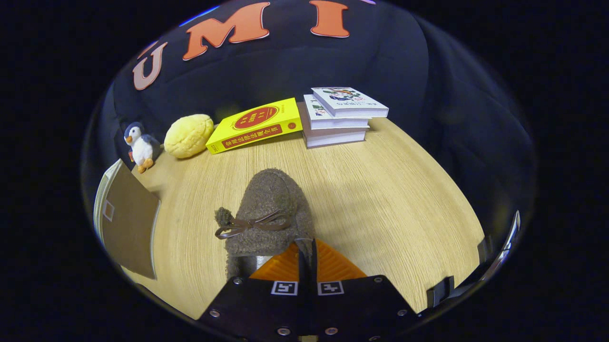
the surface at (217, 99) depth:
494 mm.
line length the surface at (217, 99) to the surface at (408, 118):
976 mm.
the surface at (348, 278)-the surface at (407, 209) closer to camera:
The surface at (348, 278).
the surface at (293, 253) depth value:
113 mm.
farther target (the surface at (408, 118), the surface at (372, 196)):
The surface at (408, 118).
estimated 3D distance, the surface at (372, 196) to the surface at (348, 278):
208 mm.
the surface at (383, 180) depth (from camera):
287 mm.
